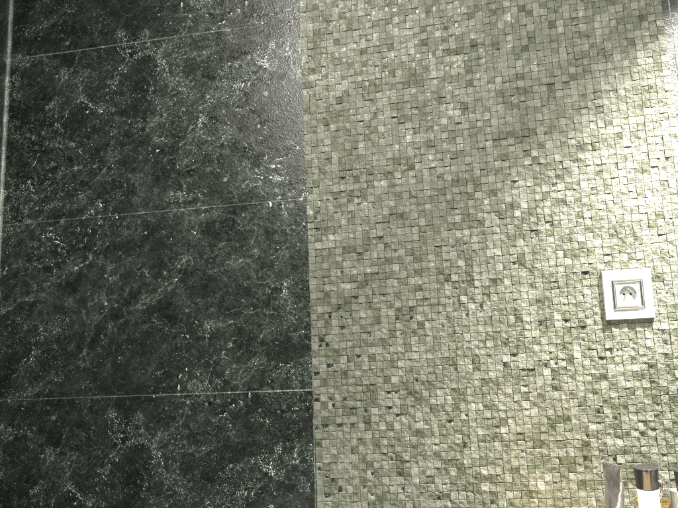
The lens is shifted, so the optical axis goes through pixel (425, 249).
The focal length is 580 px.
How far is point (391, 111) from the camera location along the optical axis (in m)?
1.68

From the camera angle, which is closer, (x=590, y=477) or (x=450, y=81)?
(x=590, y=477)

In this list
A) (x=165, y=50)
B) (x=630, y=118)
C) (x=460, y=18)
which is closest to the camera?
(x=630, y=118)

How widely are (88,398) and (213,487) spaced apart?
18.8 inches

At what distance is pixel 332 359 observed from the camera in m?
1.62

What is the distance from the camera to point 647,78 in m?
1.57

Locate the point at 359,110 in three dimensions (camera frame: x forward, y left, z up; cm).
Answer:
(170, 19, 41)

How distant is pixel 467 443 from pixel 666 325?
1.97 ft

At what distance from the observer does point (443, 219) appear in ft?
5.30

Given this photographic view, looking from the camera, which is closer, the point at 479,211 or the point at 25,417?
the point at 479,211

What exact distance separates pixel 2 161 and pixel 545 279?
1.77 metres

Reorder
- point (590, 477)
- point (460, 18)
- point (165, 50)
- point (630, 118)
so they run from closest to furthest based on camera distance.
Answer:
point (590, 477) → point (630, 118) → point (460, 18) → point (165, 50)

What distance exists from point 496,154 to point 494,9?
0.43 meters

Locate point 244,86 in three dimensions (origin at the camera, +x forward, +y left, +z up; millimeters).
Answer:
(1776, 556, 500)

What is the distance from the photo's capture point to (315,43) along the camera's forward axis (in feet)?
5.74

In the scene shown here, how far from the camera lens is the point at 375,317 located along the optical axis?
5.29 ft

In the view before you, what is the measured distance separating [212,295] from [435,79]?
91cm

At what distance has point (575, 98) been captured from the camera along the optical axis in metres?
1.60

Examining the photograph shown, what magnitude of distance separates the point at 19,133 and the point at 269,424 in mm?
1273

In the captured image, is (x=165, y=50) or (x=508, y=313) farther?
(x=165, y=50)

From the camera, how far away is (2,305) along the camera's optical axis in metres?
1.82

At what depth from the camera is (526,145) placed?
5.26 feet

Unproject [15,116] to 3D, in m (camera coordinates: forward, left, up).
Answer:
(1.90, 1.35, 0.44)
